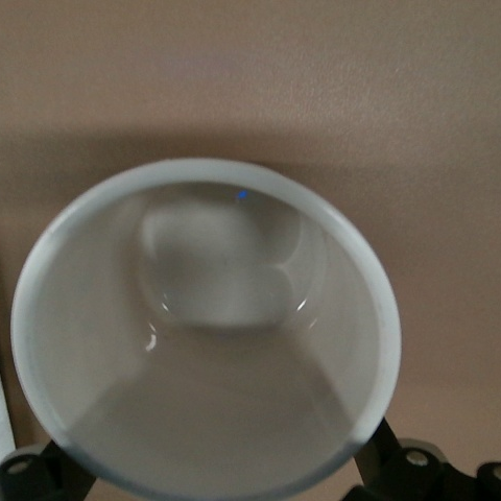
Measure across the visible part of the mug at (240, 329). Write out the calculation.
Actual size: about 10.2 cm
Edge pixels: (12, 329), (400, 329)
Size in pixels = 400 - 12 = 388 px
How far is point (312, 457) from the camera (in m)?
0.119
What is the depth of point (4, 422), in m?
0.205
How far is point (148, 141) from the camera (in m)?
0.169
